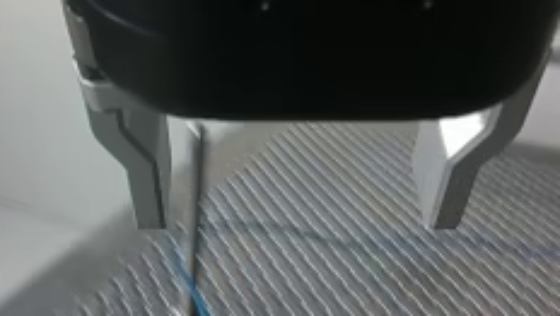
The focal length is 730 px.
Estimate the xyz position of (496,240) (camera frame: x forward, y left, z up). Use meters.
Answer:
(0.663, -0.192, -0.073)

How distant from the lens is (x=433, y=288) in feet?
1.926

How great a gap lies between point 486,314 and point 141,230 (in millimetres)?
290

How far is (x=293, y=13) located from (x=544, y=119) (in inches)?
51.24

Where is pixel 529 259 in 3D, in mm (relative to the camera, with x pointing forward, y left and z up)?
(639, -213, -87)

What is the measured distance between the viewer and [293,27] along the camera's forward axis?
0.084 metres

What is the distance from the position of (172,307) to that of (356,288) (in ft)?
0.477

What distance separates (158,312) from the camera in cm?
53.0

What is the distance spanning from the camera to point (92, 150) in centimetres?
173.7

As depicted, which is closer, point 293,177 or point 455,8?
point 455,8

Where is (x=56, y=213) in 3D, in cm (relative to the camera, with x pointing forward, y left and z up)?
(186.4, 57.6, -14.3)

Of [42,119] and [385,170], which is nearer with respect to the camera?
[385,170]

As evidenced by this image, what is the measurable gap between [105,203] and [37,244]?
194 mm

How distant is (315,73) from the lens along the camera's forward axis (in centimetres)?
9.0

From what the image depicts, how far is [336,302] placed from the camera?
0.559 m

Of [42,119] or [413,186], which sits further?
[42,119]

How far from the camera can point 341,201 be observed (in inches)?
27.87

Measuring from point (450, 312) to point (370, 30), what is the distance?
0.506 m

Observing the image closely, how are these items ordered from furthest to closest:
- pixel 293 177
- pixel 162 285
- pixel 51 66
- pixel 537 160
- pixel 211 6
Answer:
pixel 51 66
pixel 537 160
pixel 293 177
pixel 162 285
pixel 211 6

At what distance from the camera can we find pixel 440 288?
1.929ft

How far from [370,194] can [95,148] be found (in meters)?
1.139

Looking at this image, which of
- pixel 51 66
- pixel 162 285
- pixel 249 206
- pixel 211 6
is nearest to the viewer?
pixel 211 6

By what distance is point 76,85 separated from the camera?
167.9 centimetres
